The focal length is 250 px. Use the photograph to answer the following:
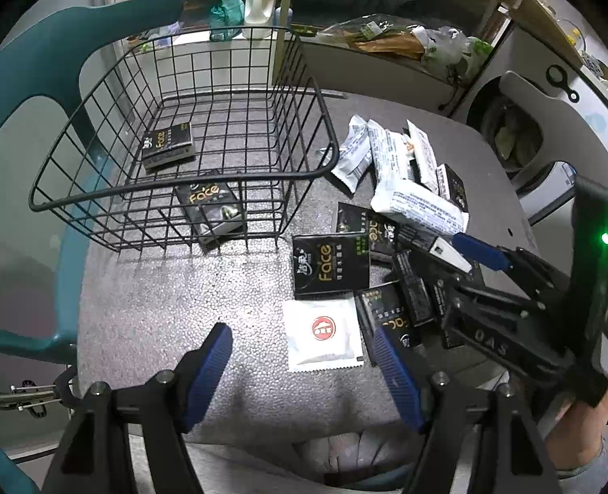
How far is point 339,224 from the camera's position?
24.5 centimetres

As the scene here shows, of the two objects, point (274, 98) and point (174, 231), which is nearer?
point (174, 231)

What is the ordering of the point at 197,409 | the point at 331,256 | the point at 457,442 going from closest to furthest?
1. the point at 457,442
2. the point at 197,409
3. the point at 331,256

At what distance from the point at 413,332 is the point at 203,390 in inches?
7.77

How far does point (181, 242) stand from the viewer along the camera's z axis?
0.22 m

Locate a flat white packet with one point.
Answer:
(322,336)

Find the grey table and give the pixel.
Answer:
(150, 309)

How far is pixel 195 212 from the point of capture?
0.22 metres

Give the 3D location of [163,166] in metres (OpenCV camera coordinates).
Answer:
(-0.171, -0.101, 0.259)

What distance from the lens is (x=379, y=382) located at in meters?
0.20

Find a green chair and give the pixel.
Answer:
[30,63]

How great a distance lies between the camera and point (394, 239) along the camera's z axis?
0.799ft

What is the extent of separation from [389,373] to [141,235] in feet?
0.82

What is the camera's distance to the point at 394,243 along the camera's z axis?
0.24 m

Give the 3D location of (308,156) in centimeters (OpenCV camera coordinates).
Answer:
(0.5, -10.9, 28.5)

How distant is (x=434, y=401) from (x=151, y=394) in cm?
9.0

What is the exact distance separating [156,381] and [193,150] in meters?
0.26

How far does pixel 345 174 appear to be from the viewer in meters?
0.27

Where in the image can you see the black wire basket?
(182, 188)

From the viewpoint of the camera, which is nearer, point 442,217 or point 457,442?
point 457,442

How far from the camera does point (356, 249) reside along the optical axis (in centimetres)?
20.6
